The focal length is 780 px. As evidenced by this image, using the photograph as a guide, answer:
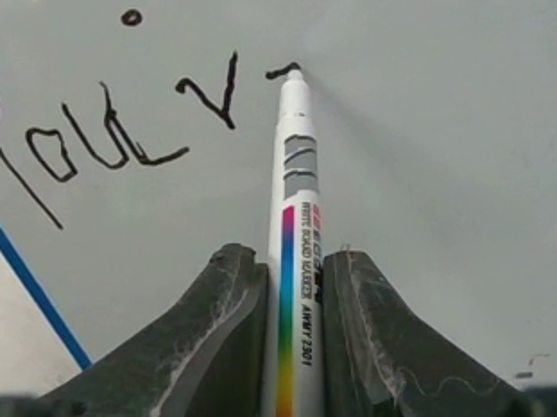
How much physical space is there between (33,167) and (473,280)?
0.15 m

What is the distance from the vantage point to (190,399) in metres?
0.08

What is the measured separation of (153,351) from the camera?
9.2 centimetres

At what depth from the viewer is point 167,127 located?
24.3 centimetres

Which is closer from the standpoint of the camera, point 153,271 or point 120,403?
point 120,403

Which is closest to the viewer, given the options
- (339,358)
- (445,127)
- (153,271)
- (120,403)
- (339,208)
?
(120,403)

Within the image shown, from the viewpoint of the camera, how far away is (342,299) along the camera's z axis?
0.365 ft

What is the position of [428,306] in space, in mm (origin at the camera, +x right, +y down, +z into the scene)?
(51, 33, 262)

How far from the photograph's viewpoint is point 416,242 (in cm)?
25.0

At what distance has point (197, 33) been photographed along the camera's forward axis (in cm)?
22.1

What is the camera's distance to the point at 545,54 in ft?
0.67

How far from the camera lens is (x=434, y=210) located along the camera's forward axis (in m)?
0.24

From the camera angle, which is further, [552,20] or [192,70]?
[192,70]

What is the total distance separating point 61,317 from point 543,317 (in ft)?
0.58

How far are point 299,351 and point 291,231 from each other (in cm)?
3.6

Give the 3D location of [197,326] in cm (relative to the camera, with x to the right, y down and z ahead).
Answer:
(-1.0, 1.5, 9.9)

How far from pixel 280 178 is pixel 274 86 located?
0.217ft

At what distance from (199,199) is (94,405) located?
185 millimetres

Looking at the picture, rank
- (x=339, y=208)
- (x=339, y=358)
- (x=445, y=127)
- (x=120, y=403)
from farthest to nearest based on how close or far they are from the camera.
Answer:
(x=339, y=208), (x=445, y=127), (x=339, y=358), (x=120, y=403)

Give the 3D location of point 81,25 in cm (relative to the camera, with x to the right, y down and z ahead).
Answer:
(-5.8, -5.4, 22.8)

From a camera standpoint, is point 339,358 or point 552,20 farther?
point 552,20

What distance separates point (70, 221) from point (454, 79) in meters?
0.14

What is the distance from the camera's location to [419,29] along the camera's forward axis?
0.21 metres
